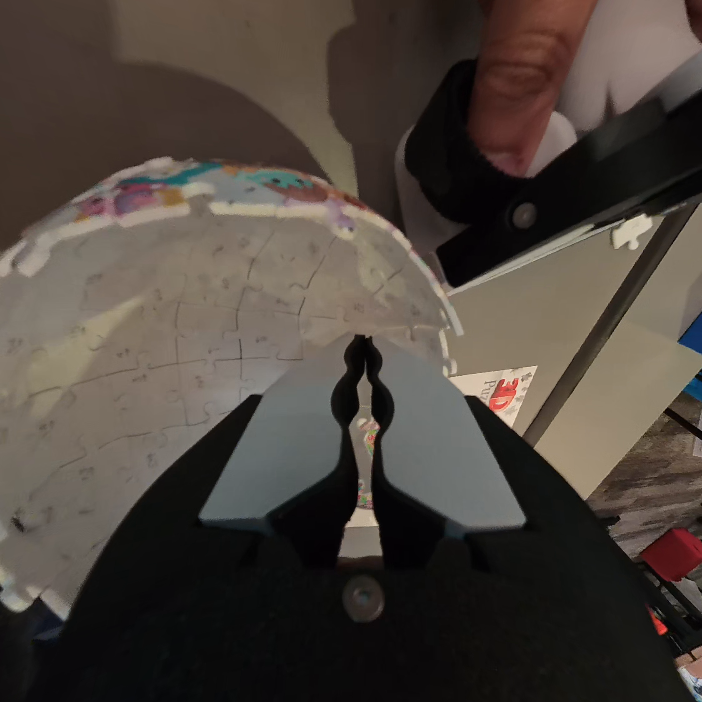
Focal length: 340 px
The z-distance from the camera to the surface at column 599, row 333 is 0.24m.
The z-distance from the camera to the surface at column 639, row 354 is 0.27m.
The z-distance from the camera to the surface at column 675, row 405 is 1.68m.
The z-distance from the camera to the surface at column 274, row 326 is 0.16m.
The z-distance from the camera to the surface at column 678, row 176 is 0.06m.
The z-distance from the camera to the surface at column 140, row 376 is 0.13m.
